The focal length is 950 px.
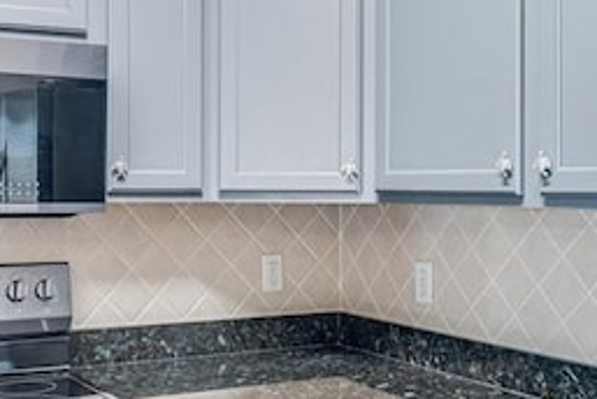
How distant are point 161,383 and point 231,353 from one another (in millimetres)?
405

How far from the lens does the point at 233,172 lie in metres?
2.43

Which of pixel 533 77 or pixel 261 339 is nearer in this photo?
pixel 533 77

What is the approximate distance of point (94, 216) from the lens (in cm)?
259

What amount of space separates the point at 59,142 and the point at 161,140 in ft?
0.94

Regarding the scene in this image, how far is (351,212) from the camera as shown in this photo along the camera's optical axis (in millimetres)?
2968

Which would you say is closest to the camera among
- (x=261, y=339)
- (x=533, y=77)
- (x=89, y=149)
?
(x=533, y=77)

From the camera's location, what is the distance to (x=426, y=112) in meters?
2.18

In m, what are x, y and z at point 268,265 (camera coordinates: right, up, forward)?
(-0.09, -0.20, 2.85)

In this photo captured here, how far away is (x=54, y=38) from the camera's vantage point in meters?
2.23

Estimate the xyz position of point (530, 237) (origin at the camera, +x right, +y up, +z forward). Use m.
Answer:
(0.55, -0.09, 2.30)

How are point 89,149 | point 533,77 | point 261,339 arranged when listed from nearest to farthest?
point 533,77, point 89,149, point 261,339

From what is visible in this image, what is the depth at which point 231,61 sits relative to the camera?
2426 millimetres

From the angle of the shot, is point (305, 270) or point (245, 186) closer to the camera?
point (245, 186)

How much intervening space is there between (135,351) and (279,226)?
0.58 metres

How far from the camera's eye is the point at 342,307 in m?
2.98

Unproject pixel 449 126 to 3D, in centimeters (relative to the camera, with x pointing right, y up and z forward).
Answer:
(33, 16, 210)

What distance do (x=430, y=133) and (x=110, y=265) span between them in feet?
3.24

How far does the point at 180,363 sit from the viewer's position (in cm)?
265

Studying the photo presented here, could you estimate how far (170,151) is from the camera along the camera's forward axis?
93.9 inches

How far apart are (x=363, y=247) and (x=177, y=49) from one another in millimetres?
889

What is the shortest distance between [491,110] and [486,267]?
580 mm
